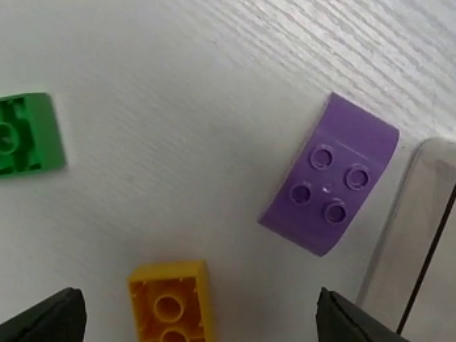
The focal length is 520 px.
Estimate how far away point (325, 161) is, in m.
0.199
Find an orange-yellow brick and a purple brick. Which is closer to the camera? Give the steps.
Orange-yellow brick: pixel (171, 291), depth ≈ 22.1 cm
Purple brick: pixel (345, 156), depth ≈ 19.7 cm
Comparison: 19.7 < 22.1
Closer: purple brick
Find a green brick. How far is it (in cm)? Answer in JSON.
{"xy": [4, 136], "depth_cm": 21.1}
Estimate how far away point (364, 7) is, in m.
0.199
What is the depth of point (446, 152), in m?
0.212
